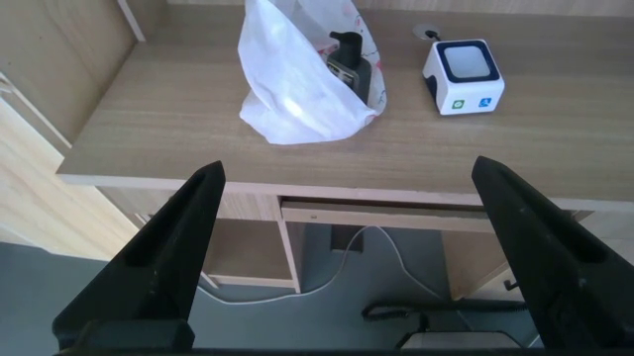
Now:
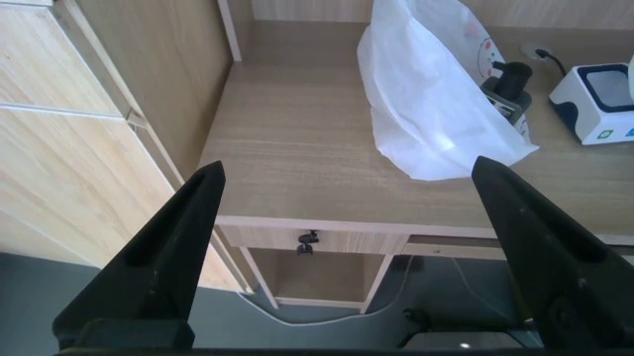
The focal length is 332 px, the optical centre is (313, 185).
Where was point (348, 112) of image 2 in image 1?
[232, 86]
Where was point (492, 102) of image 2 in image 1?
[337, 70]
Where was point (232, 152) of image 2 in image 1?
[114, 121]
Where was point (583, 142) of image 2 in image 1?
[441, 112]
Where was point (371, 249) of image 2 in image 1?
[252, 214]
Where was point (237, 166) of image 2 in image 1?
[116, 133]
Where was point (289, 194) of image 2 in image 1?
[157, 157]
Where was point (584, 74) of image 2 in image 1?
[442, 49]
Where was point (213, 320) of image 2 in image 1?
hidden
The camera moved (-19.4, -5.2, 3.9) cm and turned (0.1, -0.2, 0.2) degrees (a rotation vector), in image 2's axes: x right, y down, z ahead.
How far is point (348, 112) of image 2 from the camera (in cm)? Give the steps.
Match in image 1: (232, 86)
Lens distortion: small
Corrected for the turn = (232, 86) rotated by (-0.1, 0.2, -0.2) degrees = (233, 87)
Shift in x = 233 − 348 = -115 px
Pixels from centre = 233 − 313 = -80 px
Depth = (focal length × move right − pixels from centre × move ahead) / shift = (332 × (-19.4) − (-80) × 3.9) / (-115) = (-6440.8 − (-312)) / (-115) = -6128.8 / (-115) = 53.3 cm
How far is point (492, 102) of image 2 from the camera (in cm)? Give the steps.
Match in image 1: (337, 70)
Lens distortion: small
Corrected for the turn = (337, 70) rotated by (-0.1, 0.2, -0.2) degrees = (338, 71)
Shift in x = 338 − 492 = -154 px
Pixels from centre = 338 − 313 = 25 px
Depth = (focal length × move right − pixels from centre × move ahead) / shift = (332 × (-19.4) − 25 × 3.9) / (-154) = (-6440.8 − 97.5) / (-154) = -6538.3 / (-154) = 42.5 cm
